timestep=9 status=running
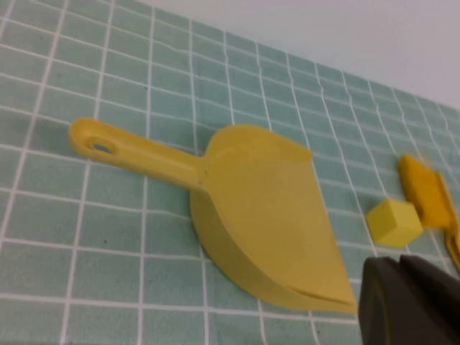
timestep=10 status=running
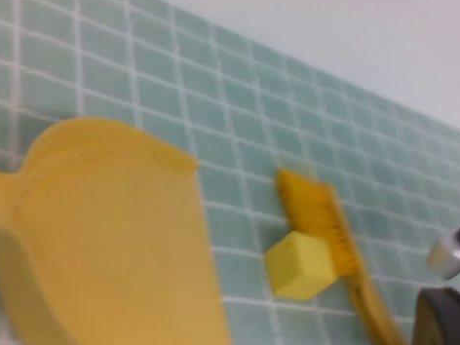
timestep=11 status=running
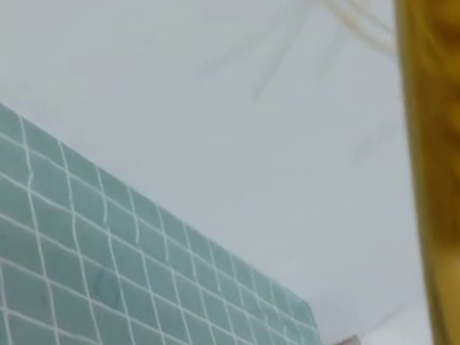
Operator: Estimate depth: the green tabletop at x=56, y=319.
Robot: Around 621mm.
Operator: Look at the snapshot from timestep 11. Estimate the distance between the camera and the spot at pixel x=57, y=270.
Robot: Around 658mm.
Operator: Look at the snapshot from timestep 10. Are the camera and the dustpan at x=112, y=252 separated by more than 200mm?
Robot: Yep.
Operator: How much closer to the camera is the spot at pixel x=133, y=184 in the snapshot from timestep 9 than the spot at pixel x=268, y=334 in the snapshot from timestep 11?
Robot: 585mm.
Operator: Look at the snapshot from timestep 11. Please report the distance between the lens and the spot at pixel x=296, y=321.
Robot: Around 1043mm.
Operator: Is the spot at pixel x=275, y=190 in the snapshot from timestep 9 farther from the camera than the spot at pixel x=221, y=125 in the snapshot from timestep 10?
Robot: Nope.
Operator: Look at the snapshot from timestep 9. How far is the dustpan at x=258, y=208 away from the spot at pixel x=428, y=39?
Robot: Around 399mm.
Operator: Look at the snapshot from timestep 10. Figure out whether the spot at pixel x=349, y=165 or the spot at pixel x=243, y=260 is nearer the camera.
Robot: The spot at pixel x=243, y=260.
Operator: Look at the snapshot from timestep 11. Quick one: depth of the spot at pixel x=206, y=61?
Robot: Around 692mm.
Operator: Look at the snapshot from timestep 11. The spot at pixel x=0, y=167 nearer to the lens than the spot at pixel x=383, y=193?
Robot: Yep.
